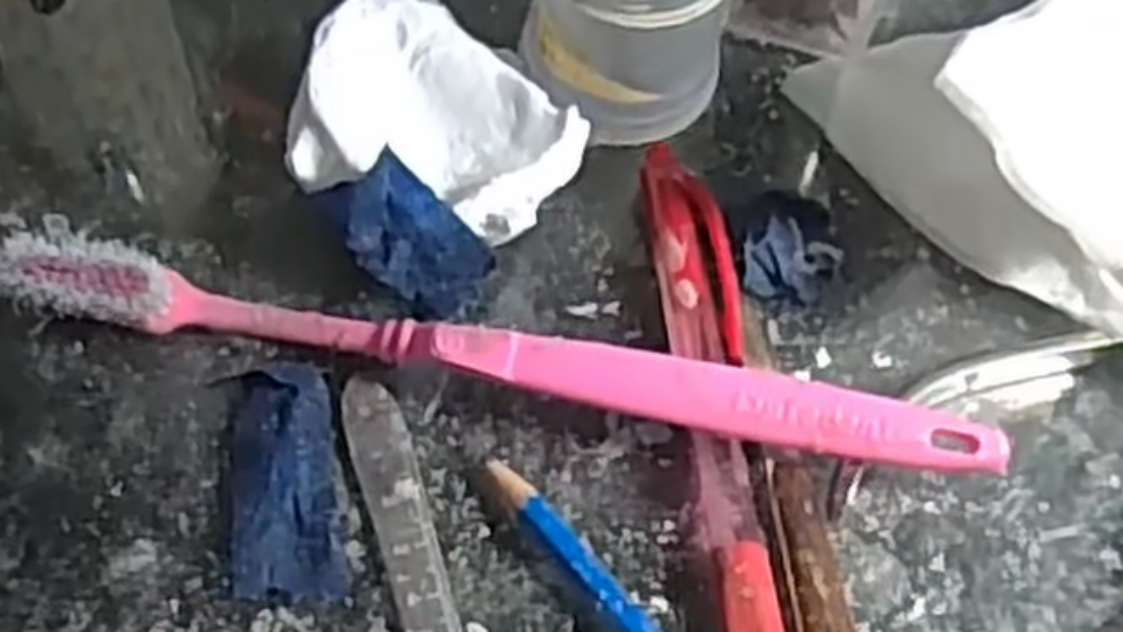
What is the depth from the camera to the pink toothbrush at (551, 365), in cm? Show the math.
Edges: (0, 258), (1012, 460)
Actual size across the view ≈ 20.5 cm
Apparent size = √((1012 − 0)² + (460 − 258)²) = 1032 px
Focal length ≈ 1350 px
Depth = focal length × actual size ÷ apparent size = 1350 × 20.5 ÷ 1032 = 26.8 cm
